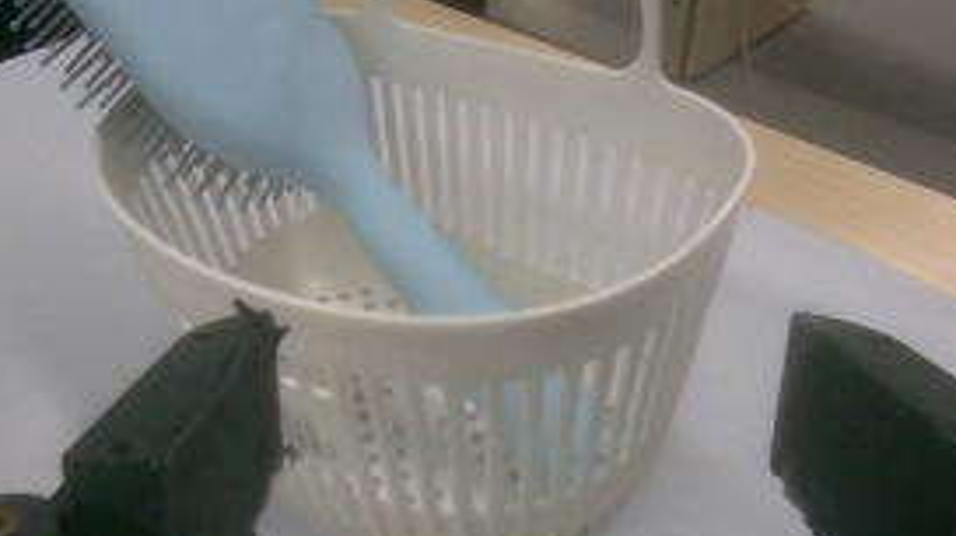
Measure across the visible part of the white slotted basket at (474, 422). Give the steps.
Real size ≈ 16.5 cm
Edges: (344, 14), (634, 481)
Apparent size = √((634 - 344)² + (481 - 14)²) = 550 px
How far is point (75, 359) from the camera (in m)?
0.278
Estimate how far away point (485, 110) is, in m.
0.239
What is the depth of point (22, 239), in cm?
33.2
